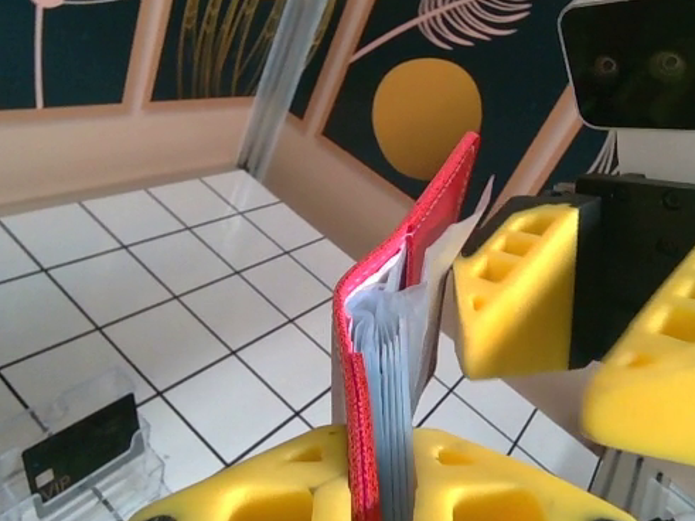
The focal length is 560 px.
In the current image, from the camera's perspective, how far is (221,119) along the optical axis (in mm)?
906

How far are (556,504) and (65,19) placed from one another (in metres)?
0.700

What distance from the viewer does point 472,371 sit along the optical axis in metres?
0.150

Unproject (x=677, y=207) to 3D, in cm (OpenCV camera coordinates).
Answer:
(10.3, -1.7, 17.0)

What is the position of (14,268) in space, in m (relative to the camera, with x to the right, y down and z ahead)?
(-0.354, 0.008, 0.602)

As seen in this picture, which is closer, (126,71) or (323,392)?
(323,392)

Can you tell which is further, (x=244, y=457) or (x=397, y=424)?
(x=244, y=457)

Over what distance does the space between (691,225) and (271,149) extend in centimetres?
88.0

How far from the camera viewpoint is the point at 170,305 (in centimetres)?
64.8

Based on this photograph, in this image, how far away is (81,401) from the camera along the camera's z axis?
0.513m

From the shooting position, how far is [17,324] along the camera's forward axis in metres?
0.550

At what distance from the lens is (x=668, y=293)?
0.134 m

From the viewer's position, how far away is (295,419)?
0.589 m

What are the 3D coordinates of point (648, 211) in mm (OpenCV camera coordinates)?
(97, -16, 176)

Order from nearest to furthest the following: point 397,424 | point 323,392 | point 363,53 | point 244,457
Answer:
point 397,424 < point 244,457 < point 323,392 < point 363,53

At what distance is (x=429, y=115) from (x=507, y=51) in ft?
0.461

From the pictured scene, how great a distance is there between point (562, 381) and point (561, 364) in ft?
2.206

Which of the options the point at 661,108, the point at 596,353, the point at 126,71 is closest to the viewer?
the point at 661,108

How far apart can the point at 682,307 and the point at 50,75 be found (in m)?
0.693

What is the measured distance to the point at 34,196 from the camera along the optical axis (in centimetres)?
71.0

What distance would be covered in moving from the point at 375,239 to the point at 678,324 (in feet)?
2.600

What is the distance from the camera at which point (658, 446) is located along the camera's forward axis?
123 millimetres

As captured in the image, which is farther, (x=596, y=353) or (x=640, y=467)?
(x=640, y=467)
